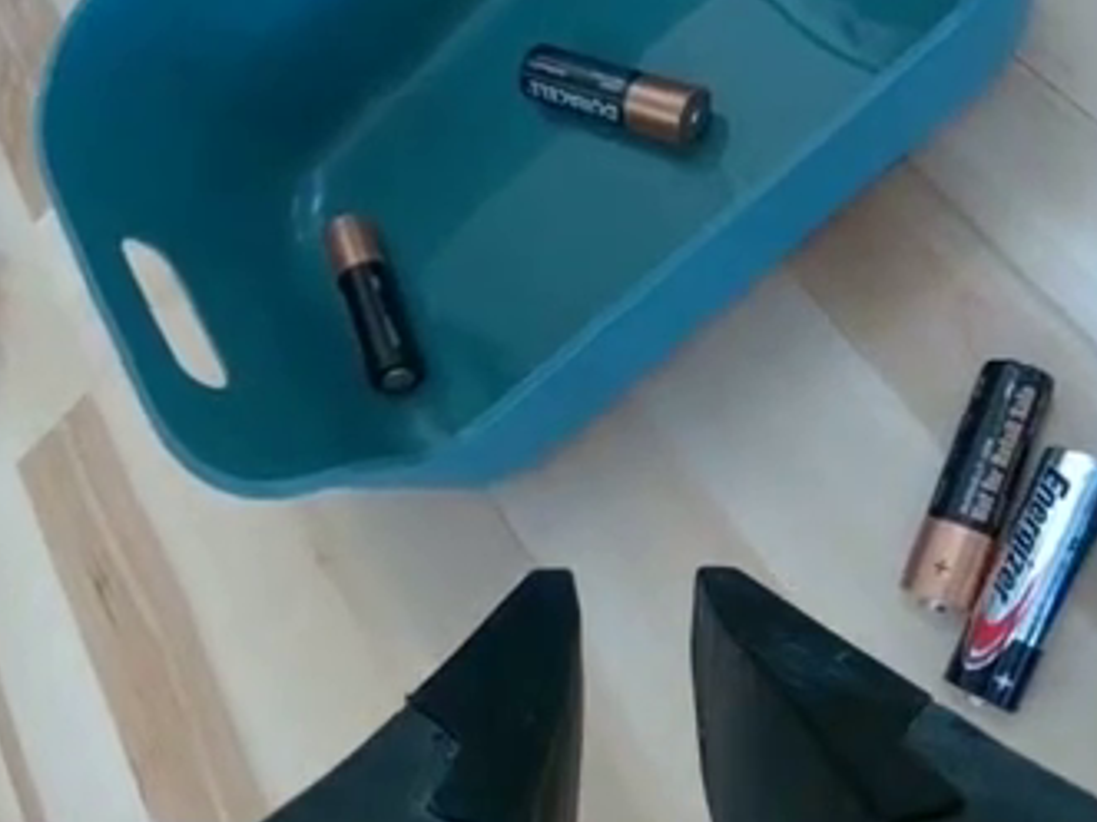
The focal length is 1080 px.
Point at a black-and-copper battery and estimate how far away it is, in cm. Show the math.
Position in the image: (1015, 389)
Edges: (931, 609), (1023, 364)
Apparent size = sqrt((1023 - 931)**2 + (609 - 364)**2) = 262 px
Real size ~ 5.0 cm
Depth = focal length * real size / apparent size = 1080 * 5.0 / 262 = 20.6 cm
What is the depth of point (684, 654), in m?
0.24
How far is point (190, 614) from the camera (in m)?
0.30
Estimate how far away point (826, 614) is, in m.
0.22
